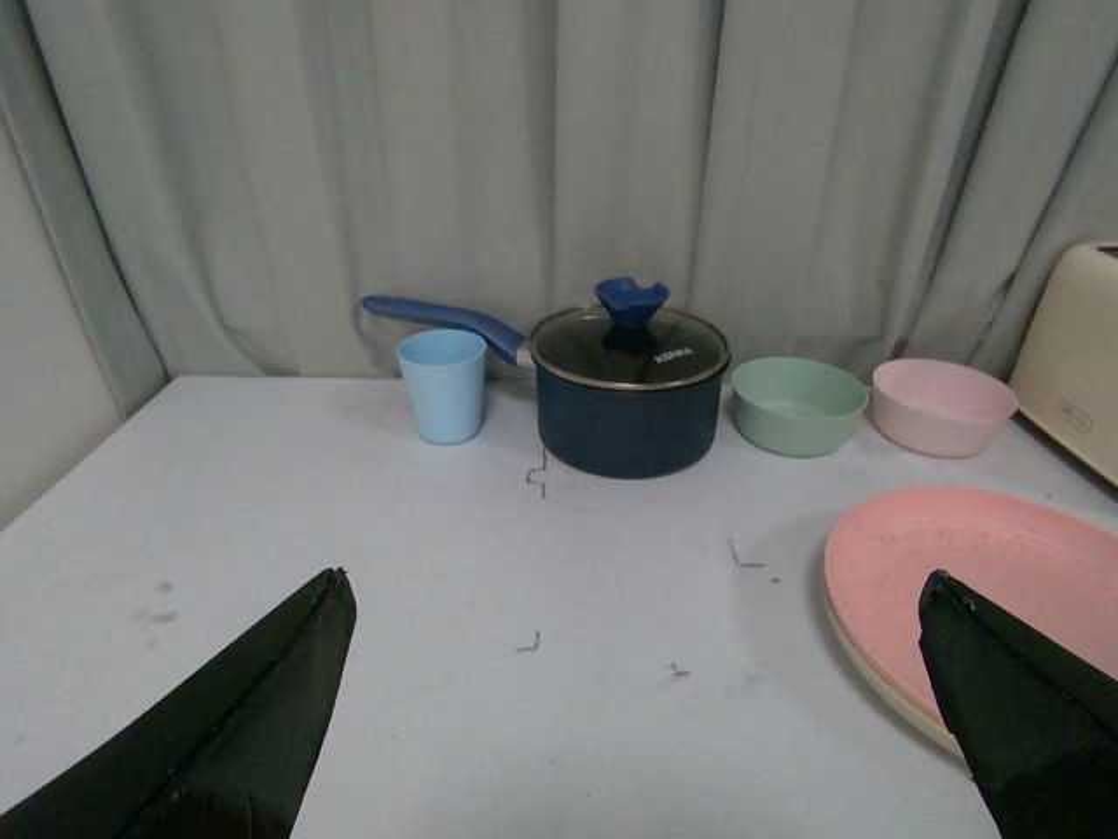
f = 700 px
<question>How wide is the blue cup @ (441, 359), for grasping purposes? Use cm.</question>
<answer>6.4 centimetres</answer>
